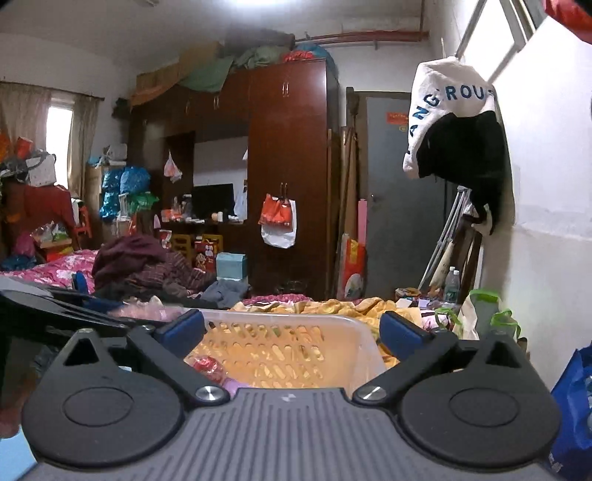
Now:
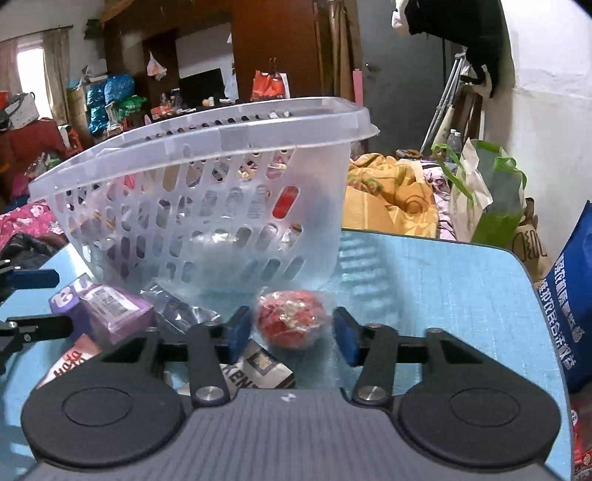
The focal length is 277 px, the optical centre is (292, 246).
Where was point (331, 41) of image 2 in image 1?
[340, 169]
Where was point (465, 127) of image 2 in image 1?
[464, 264]
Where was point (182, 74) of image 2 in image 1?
[196, 182]
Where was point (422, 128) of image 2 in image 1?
[422, 261]
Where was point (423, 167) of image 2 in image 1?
[422, 314]
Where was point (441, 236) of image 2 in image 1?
hidden
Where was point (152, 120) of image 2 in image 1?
[161, 223]
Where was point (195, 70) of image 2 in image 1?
[209, 180]
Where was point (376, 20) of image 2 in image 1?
[385, 148]
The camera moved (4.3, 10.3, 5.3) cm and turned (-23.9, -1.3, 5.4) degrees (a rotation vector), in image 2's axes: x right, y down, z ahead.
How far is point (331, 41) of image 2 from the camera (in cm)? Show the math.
Match in image 1: (340, 169)
Lens distortion: too large to triangulate
Depth by eye ≈ 200.8 cm
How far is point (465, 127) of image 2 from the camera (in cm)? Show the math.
Match in image 1: (464, 264)
Lens distortion: too large to triangulate
Depth by eye ≈ 117.7 cm
